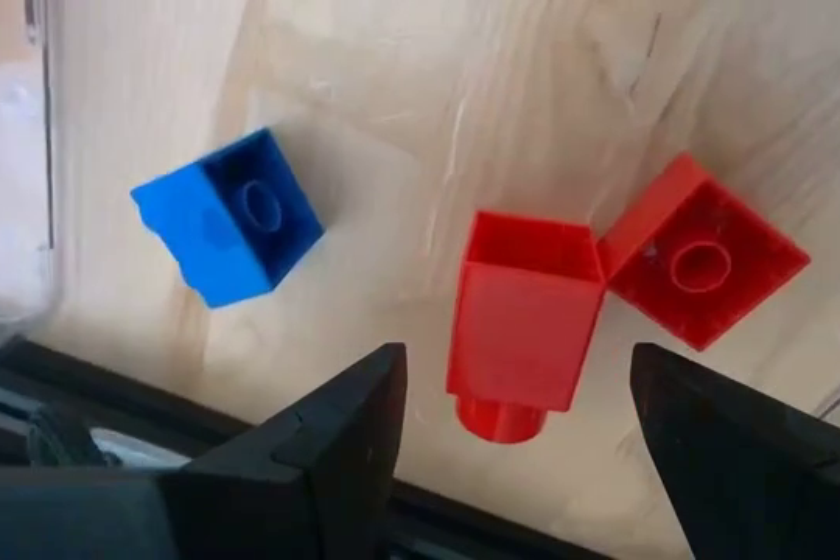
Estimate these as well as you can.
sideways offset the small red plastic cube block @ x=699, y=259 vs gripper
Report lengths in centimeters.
Right by 4.1 centimeters.
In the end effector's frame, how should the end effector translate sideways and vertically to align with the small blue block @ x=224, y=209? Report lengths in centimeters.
Left by 6.3 centimeters; up by 3.4 centimeters.
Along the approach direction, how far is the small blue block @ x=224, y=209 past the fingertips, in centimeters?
1.1 centimeters.
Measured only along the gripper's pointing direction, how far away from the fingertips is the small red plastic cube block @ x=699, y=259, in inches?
0.5 inches.
